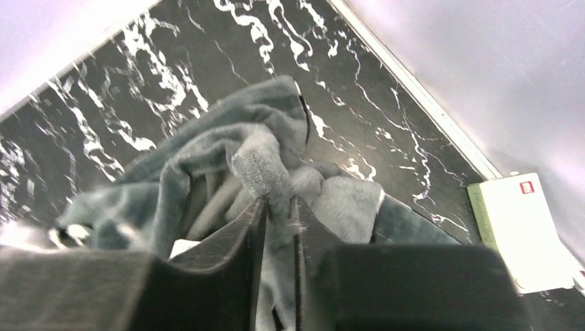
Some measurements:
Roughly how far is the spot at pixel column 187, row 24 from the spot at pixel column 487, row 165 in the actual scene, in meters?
0.435 m

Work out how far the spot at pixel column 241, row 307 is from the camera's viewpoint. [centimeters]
7.4 cm

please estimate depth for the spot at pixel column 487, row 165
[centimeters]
34.2 cm

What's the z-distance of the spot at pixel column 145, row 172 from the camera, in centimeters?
35.8 cm

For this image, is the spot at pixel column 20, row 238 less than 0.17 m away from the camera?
No

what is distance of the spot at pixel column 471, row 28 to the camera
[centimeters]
25.9 cm

